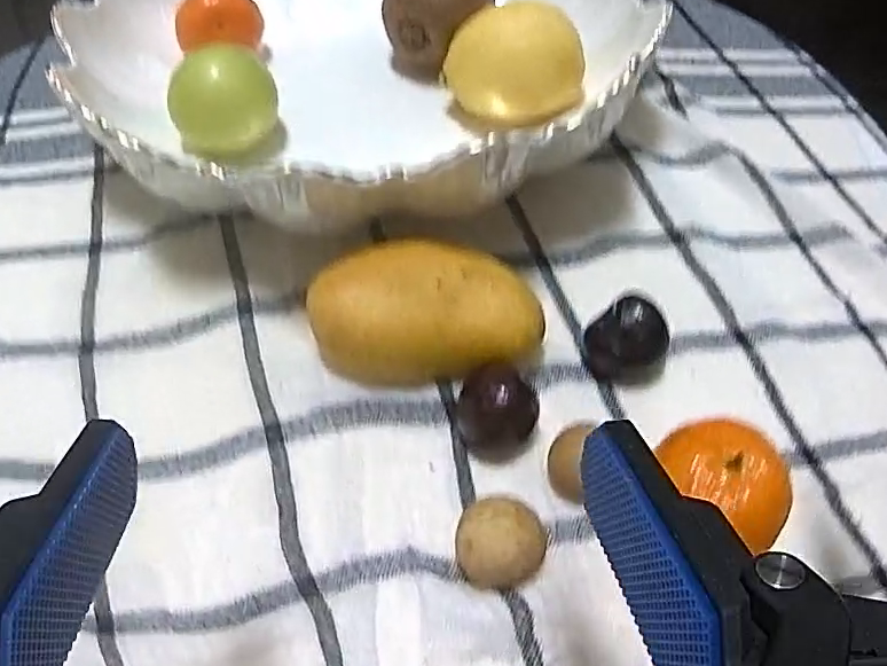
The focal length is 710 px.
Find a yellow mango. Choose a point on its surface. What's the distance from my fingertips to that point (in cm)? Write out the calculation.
Where the fingertips would meet: at (358, 427), depth ≈ 13.1 cm
Yellow mango: at (395, 311), depth ≈ 21.5 cm
Forward = object depth − fingertip depth = 21.5 − 13.1 = 8.4 cm
Right of the fingertips ≈ 1.1 cm
Down from the fingertips ≈ -1.4 cm
Straight-line distance = √(forward² + right² + down²) = √(8.4² + 1.1² + (-1.4)²) = 8.6 cm
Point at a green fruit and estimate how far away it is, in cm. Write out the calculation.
Pixel: (224, 93)
Edges: (167, 100), (277, 100)
Span in pixels = 277 − 167 = 110 px
Real span ≈ 4.7 cm
Depth = focal length × real span ÷ span in pixels = 710 × 4.7 ÷ 110 = 30.3 cm
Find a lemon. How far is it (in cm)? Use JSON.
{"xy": [516, 56], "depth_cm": 28.3}
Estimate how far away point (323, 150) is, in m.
0.311
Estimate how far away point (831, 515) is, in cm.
18.1
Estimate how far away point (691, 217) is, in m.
0.278
